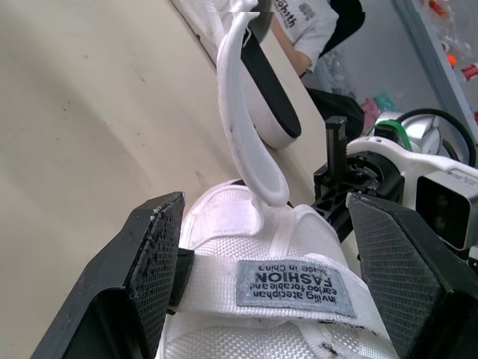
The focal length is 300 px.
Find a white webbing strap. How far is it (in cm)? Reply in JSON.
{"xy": [211, 293], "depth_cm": 9.4}
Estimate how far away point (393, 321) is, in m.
0.075
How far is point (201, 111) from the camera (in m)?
0.221
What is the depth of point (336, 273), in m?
0.101
